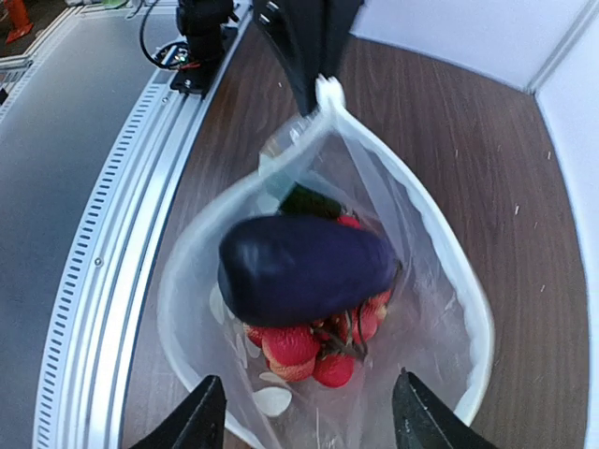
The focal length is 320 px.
Operator: With equal real widths, which would appear wider in the image: the red toy fruit at pixel x=333, y=369 or the dark purple eggplant at pixel x=292, y=270?
Robot: the dark purple eggplant
Operator: A rangefinder aimed at the dark purple eggplant at pixel x=292, y=270 accidentally measured the red toy fruit at pixel x=333, y=369 instead. Is the resulting reading for the dark purple eggplant at pixel x=292, y=270 too low or too high?
Robot: too high
